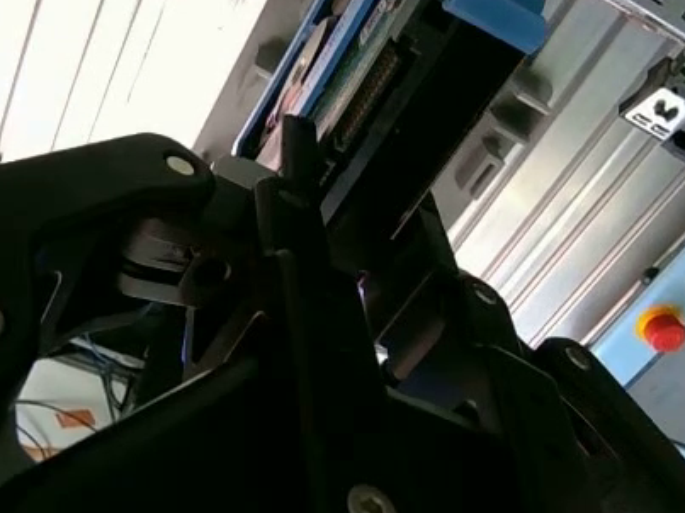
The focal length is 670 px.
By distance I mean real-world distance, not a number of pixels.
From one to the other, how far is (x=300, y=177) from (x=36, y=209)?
0.054 metres

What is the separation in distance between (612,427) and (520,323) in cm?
50.0

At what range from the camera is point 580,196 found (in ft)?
1.757

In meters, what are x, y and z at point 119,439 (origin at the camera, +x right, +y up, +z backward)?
(-0.023, -0.019, -0.069)

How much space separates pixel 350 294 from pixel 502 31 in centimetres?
5.6

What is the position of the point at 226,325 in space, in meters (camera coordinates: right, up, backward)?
(-0.019, -0.011, -0.107)

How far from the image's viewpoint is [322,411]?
0.077m

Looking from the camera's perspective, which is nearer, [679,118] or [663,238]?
[679,118]

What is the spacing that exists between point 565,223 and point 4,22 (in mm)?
445

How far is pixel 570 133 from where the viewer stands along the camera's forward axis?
0.505m

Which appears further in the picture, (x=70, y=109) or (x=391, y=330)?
(x=70, y=109)

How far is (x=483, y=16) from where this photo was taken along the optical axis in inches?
4.65

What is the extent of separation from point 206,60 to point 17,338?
0.427 metres

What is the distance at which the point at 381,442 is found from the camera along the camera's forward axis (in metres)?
0.077

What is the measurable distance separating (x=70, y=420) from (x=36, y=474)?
1.708m

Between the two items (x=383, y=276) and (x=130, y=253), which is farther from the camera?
(x=383, y=276)

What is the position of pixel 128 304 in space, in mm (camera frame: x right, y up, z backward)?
(-35, -8, -107)

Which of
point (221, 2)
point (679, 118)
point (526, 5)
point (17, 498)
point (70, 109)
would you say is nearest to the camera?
point (17, 498)

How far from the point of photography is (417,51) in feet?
0.422

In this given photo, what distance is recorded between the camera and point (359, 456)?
74 millimetres

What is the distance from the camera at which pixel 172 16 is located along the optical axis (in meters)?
0.448

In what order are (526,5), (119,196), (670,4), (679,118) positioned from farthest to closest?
(679,118), (670,4), (526,5), (119,196)

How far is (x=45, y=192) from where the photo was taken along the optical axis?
89mm
